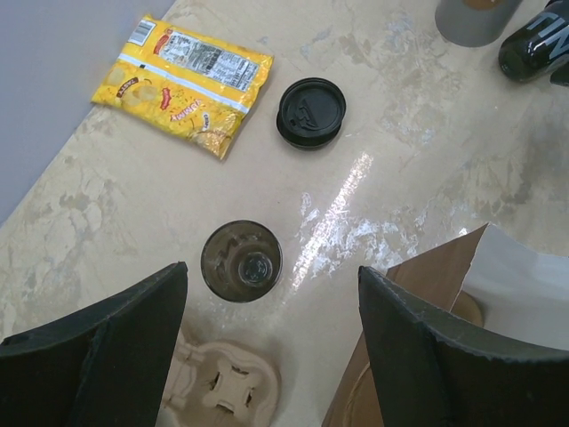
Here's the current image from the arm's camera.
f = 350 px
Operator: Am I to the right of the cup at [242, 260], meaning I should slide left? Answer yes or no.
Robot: Yes.
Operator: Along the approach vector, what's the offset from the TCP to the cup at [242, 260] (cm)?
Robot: 18.6 cm.
